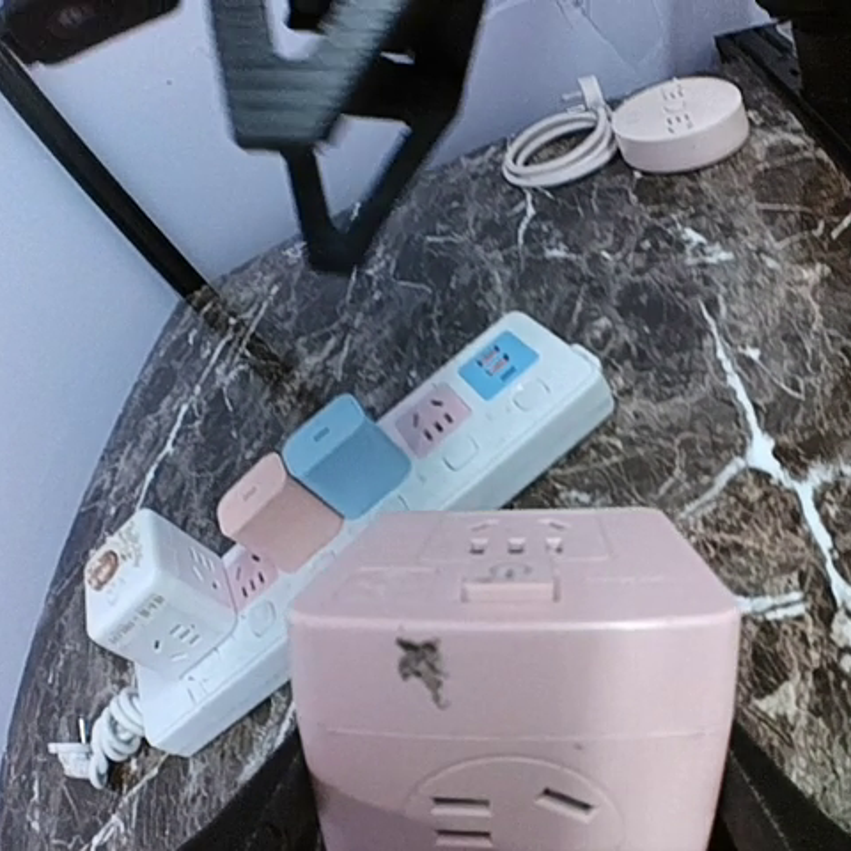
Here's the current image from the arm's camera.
**Question:** Leaving out the nearer of the white power strip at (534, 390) and the pink charger at (515, 678) to the camera, is the pink charger at (515, 678) the one left?
**Answer:** No

**Question:** If the lens is focused on the pink charger at (515, 678), should I tell the photographer to turn the focus nearer or farther to sharpen the blue charger at (341, 456)?
**Answer:** Farther

**Question:** Suppose the blue charger at (341, 456) and the pink charger at (515, 678) swapped spots. In the image, which side of the blue charger at (341, 456) would the pink charger at (515, 678) then be on: right or left?
**Answer:** Left

**Question:** When the wrist drifts left in the image from above the blue charger at (341, 456), is it going toward or away from the white power strip?
**Answer:** Away from

**Question:** Plotting raw top-origin pixel (x, y) centers on a standard y-up chart, which point sits nearer the chart's top, the pink charger at (515, 678) or the white power strip?
**Answer:** The pink charger

